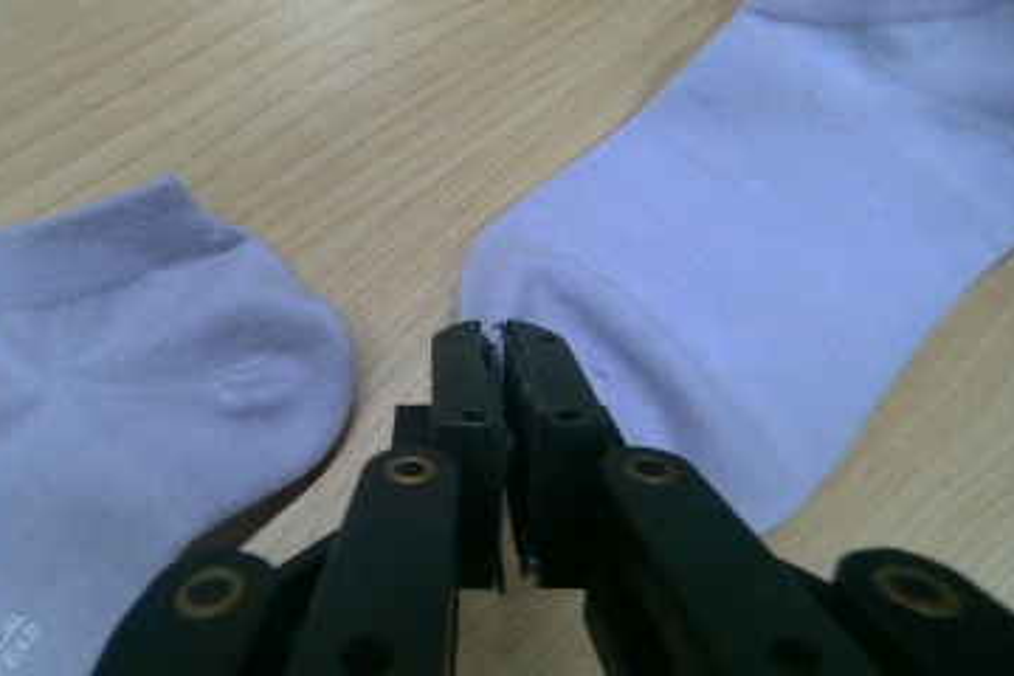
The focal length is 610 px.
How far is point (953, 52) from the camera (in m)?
0.154
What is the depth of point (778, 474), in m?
0.100
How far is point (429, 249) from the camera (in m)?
0.138
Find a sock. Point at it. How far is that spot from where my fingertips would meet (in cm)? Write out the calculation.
Where the fingertips would meet: pixel (480, 379), depth ≈ 11.4 cm
Sock: pixel (745, 254), depth ≈ 12.4 cm
Forward = object depth - fingertip depth = 12.4 - 11.4 = 1.0 cm
Right of the fingertips ≈ 5.5 cm
Down from the fingertips ≈ -2.5 cm
Straight-line distance = √(forward² + right² + down²) = √(1.0² + 5.5² + (-2.5)²) = 6.1 cm
